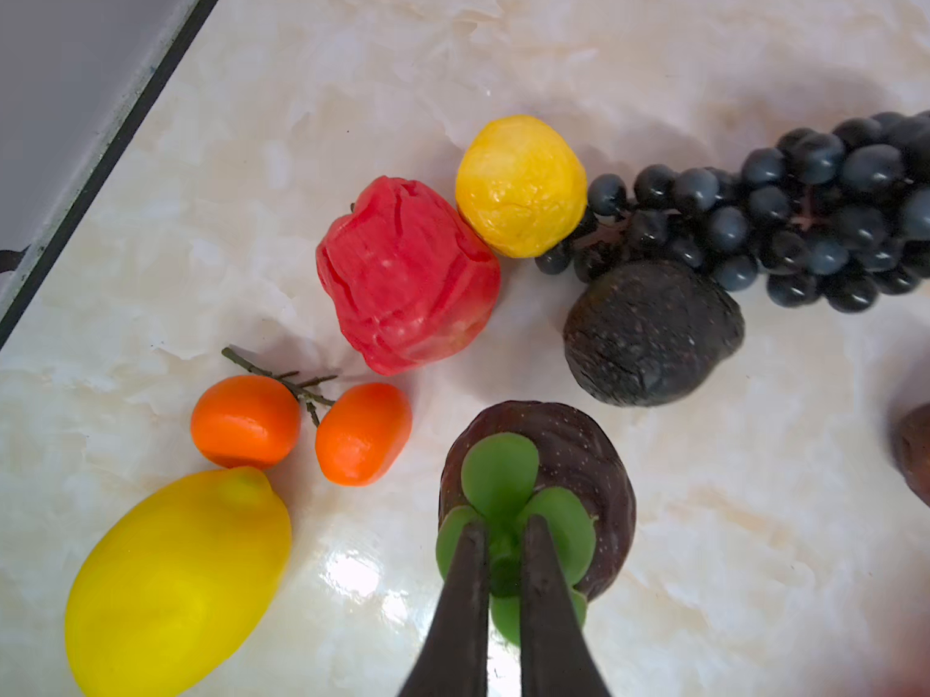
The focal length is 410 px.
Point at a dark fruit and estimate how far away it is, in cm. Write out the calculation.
Pixel: (652, 324)
Opposite edges: (586, 391), (705, 277)
Span in pixels = √((705 − 586)² + (391 − 277)²) = 165 px
Physical span ≈ 6.5 cm
Distance = focal length × physical span ÷ span in pixels = 410 × 6.5 ÷ 165 = 16.2 cm
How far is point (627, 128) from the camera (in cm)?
21.4
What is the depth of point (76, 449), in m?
0.203
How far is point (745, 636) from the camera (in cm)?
19.2
